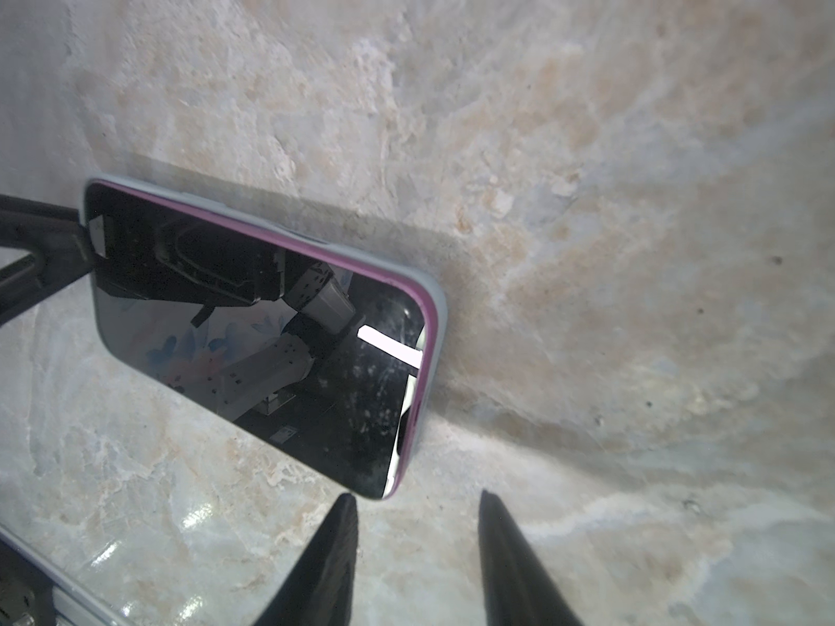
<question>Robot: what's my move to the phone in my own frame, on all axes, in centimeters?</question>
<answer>3.9 to the left, 3.4 up, 3.6 forward</answer>
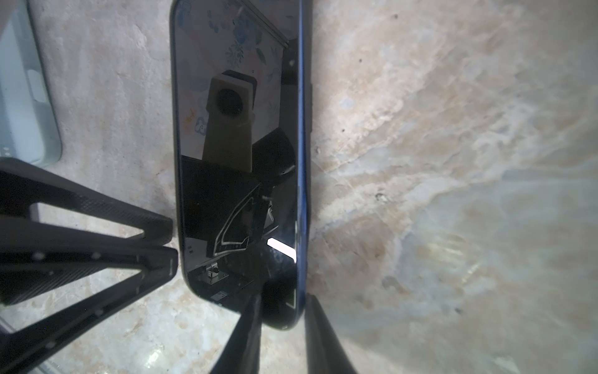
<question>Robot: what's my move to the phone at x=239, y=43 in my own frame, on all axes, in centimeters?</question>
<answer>1.8 to the left, 10.0 up, 5.4 forward</answer>
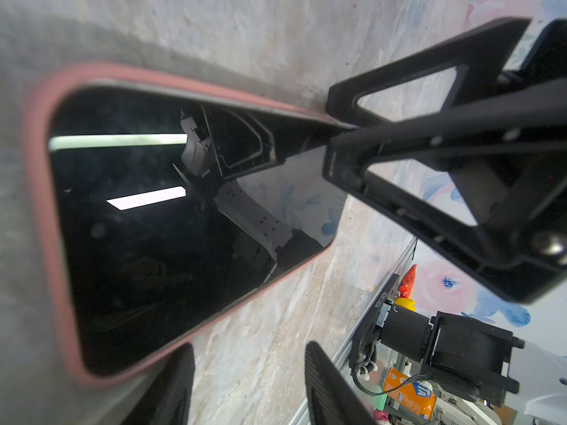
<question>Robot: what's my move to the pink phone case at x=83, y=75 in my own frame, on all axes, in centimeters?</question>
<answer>3.6 to the left, 9.0 up, 0.0 forward</answer>
